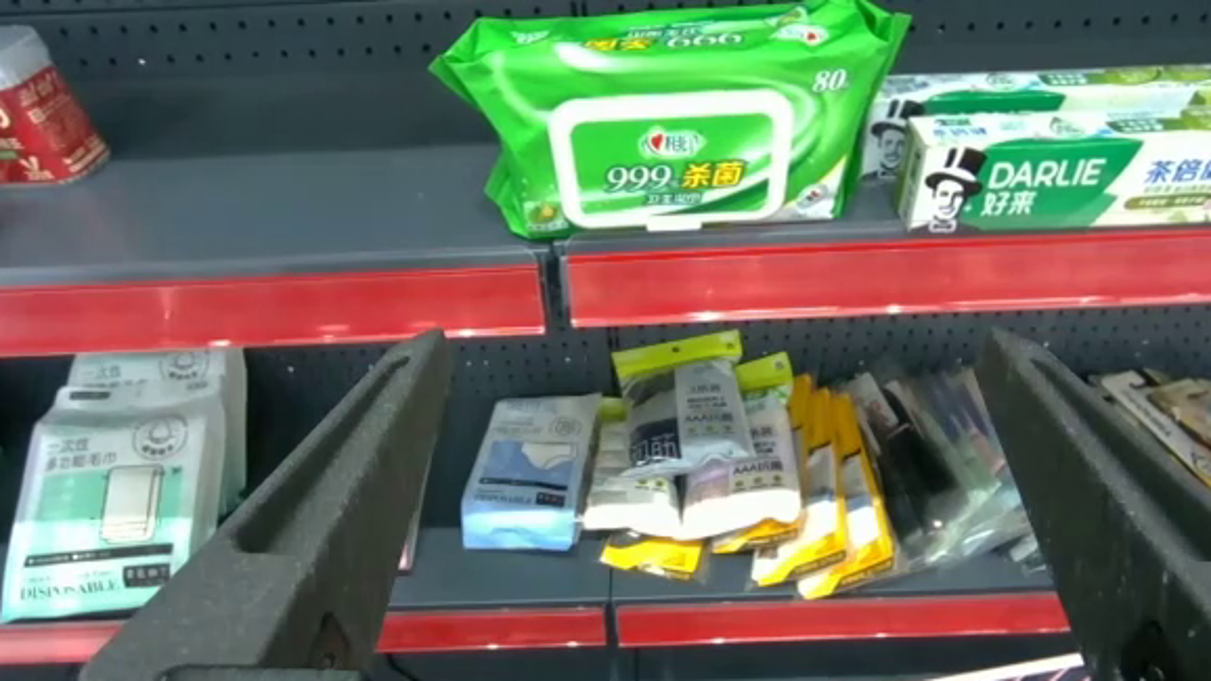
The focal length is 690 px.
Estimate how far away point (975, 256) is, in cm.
39.8
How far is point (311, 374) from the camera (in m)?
0.838
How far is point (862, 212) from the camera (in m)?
0.402
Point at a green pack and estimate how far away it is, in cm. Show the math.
Position in the image: (1207, 164)
Opposite edges: (1113, 116), (1116, 225)
Apparent size = √((1116 - 1113)² + (225 - 116)²) = 109 px
Actual size ≈ 6.0 cm
Distance from the camera = focal length × actual size / apparent size = 690 × 6.0 / 109 = 38.0 cm
